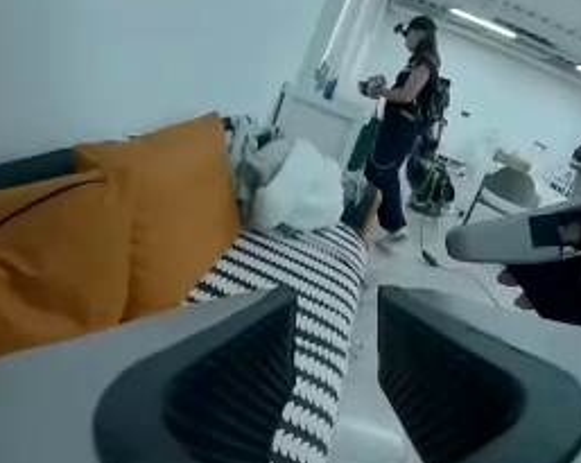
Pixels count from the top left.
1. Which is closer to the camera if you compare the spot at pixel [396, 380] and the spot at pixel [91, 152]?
The spot at pixel [396, 380]
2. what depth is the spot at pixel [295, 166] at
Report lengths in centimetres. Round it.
102 centimeters
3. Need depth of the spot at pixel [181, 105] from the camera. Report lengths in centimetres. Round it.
88 centimeters
